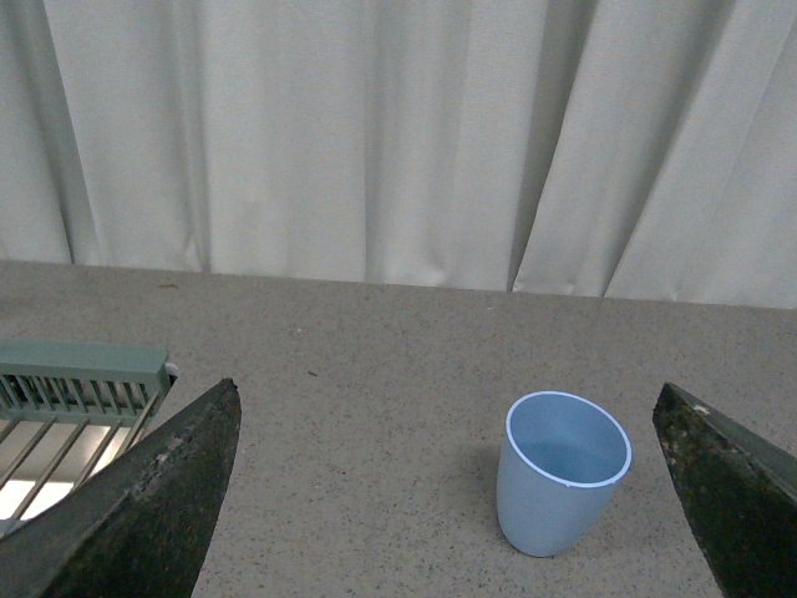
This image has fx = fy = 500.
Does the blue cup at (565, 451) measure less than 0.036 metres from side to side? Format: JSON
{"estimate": false}
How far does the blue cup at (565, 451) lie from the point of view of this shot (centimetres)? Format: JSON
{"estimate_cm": 37}
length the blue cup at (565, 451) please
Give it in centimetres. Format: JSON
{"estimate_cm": 11}
